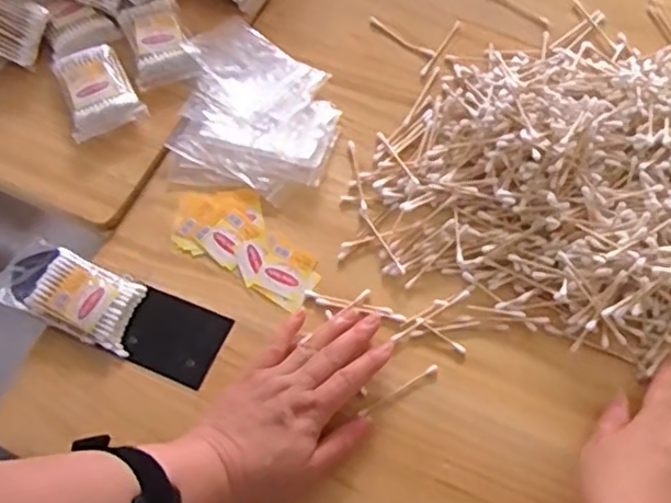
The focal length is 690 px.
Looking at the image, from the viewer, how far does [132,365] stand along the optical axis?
0.542 meters

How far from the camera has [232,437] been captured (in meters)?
0.478

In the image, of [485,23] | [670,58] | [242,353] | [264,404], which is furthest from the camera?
[485,23]

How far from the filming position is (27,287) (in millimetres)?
567

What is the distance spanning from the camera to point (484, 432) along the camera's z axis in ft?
1.651

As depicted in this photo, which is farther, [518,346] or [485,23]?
[485,23]

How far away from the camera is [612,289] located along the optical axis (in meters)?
0.502

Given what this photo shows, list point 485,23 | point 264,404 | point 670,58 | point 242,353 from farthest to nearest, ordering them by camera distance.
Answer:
point 485,23, point 670,58, point 242,353, point 264,404

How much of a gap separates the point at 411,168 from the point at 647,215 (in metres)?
0.190

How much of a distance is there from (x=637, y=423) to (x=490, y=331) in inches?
5.04

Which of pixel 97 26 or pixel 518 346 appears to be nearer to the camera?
pixel 518 346

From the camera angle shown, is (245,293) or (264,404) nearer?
(264,404)

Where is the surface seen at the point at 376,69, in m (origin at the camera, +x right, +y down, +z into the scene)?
(0.038, -0.168, 0.640)

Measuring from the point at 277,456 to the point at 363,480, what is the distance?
68mm

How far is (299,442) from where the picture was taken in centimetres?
47.1

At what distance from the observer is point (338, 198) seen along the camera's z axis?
58.8 cm

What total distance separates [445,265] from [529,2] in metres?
0.293

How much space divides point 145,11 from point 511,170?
0.367 metres

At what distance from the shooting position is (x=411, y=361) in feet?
1.733

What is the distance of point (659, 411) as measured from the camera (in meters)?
0.451

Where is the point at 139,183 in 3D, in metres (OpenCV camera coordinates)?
(-0.167, -0.058, 0.602)

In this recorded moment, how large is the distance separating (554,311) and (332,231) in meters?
0.189

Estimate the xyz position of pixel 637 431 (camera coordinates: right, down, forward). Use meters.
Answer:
(0.196, 0.117, 0.439)
